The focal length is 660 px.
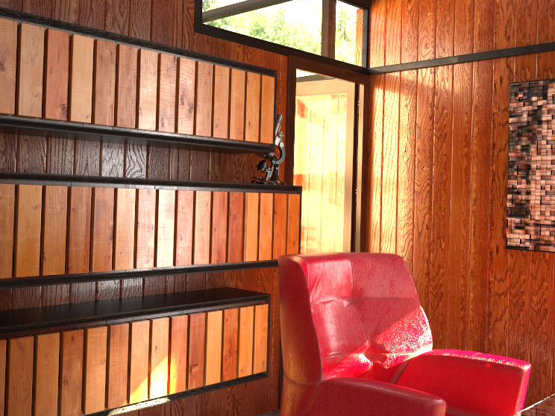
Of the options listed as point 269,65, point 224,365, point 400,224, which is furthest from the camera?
point 400,224

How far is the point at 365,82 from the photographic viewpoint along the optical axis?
409 centimetres

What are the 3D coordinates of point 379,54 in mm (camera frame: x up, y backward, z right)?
(952, -4073, 633)

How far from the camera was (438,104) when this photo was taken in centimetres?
378

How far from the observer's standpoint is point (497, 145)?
11.6 feet

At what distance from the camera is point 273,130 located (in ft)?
10.2

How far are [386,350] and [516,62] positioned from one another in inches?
77.0

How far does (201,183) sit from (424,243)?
1600 millimetres

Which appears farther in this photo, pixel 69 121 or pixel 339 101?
pixel 339 101

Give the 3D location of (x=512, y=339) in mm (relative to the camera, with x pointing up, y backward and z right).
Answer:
(-689, -3472, 1233)

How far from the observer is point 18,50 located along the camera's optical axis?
2226 mm

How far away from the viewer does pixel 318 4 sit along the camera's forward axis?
3.80m

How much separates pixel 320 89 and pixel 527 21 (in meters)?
1.35

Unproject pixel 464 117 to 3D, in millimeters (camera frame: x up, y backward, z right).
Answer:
(507, -3671, 1045)

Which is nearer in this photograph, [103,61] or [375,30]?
[103,61]

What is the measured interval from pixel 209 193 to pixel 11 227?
0.86 metres

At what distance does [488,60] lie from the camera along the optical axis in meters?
3.57

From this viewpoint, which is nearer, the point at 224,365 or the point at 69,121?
the point at 69,121

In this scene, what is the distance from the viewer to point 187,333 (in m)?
2.77

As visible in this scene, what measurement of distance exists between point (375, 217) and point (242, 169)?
3.57ft

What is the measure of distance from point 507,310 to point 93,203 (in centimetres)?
224

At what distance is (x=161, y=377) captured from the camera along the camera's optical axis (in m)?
2.66

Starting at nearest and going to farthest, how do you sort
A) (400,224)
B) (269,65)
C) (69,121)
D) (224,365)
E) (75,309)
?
1. (69,121)
2. (75,309)
3. (224,365)
4. (269,65)
5. (400,224)
